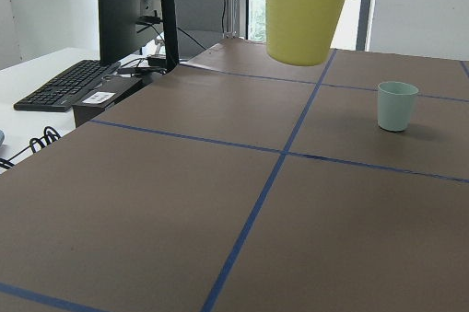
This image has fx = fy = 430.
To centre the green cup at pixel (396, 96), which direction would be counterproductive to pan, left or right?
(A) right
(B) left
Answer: B
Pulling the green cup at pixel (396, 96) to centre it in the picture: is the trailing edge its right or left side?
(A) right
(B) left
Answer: A
